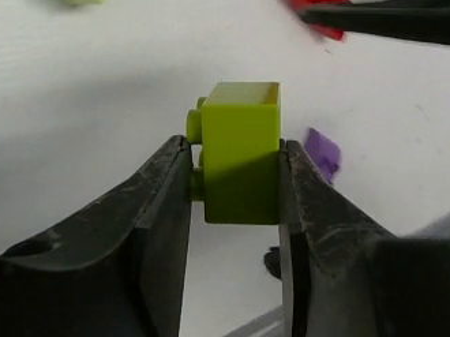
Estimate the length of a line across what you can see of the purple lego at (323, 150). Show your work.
Actual size ≈ 4.3 cm
Edges: (308, 129), (337, 171)
Size in the image = √((337 - 308)² + (171 - 129)²) = 51 px
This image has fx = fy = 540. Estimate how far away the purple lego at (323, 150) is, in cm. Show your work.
Depth = focal length · actual size / size in the image = 540 · 4.3 / 51 = 45.5 cm
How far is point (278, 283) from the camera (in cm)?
44.8
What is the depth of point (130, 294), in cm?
7.4
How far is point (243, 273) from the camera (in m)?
0.42
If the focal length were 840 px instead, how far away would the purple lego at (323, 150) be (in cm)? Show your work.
Depth = focal length · actual size / size in the image = 840 · 4.3 / 51 = 70.8 cm
